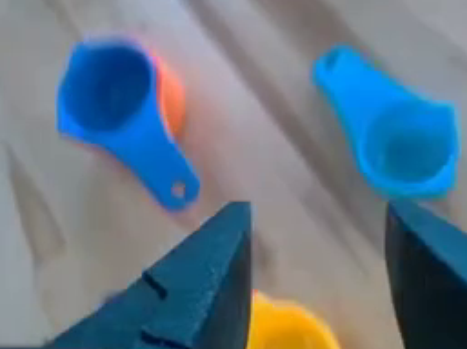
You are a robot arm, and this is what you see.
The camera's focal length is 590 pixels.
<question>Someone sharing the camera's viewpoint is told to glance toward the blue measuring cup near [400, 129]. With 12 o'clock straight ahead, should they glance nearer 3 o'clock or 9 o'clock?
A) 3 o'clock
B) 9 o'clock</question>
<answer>A</answer>
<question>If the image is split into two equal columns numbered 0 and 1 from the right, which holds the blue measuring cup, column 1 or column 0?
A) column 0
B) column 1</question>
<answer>A</answer>
